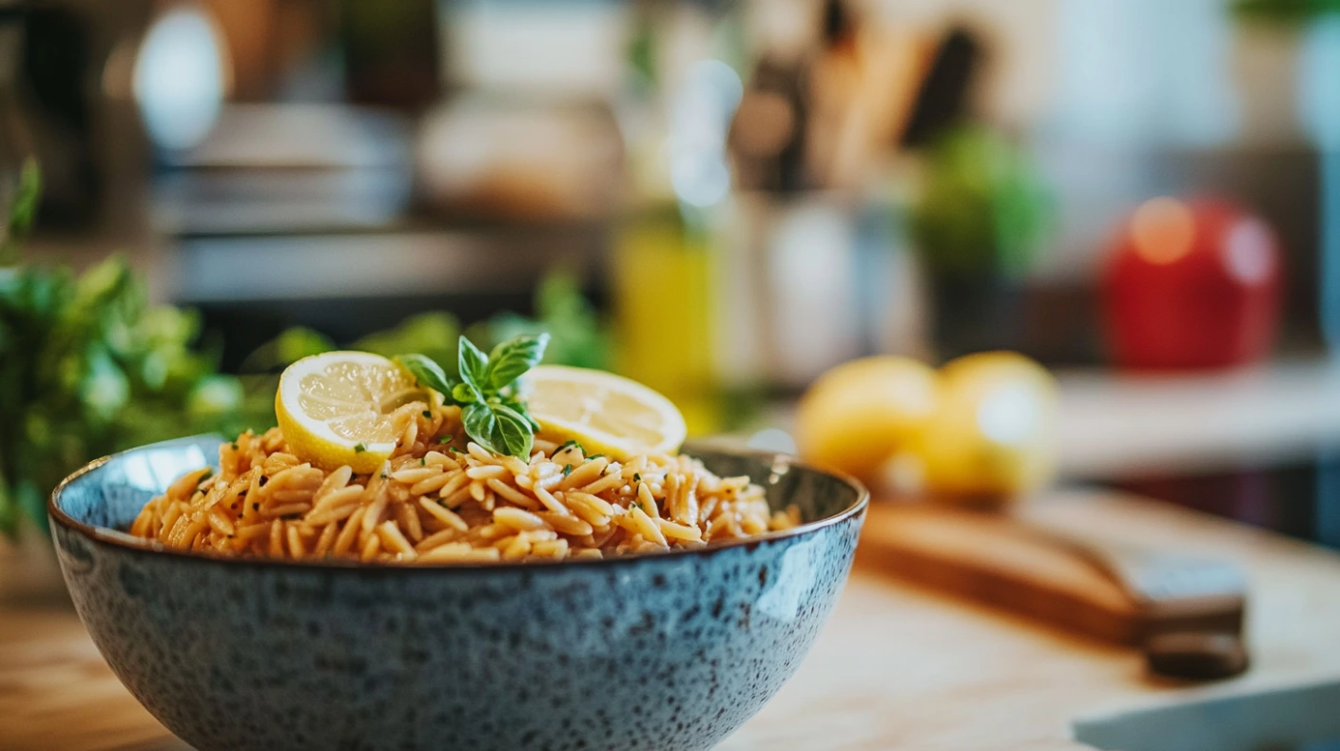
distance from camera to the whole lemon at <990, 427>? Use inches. 26.5 inches
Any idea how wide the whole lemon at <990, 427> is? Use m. 0.058 meters
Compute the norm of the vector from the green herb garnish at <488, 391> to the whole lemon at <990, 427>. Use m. 0.278 meters
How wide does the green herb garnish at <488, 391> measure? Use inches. 1.5 inches
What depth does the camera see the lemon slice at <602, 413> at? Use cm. 48.2 centimeters
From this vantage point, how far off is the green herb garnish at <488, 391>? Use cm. 44.6 centimeters
